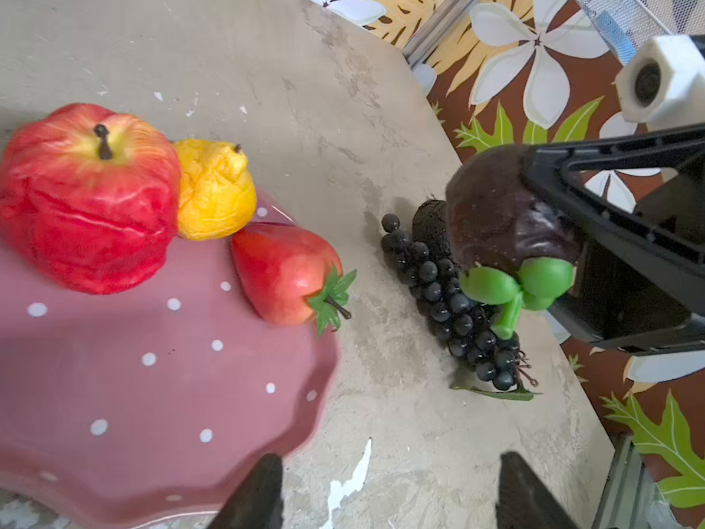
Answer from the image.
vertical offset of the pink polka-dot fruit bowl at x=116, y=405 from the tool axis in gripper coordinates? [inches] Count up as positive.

-2.0

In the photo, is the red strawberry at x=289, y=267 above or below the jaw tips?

above

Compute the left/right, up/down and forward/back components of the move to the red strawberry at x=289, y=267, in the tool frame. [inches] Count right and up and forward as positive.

(-2.3, -0.8, 5.4)

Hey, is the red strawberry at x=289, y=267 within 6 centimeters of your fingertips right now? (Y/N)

N

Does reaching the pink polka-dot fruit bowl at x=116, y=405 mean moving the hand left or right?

left

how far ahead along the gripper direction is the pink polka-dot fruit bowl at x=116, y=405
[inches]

2.7

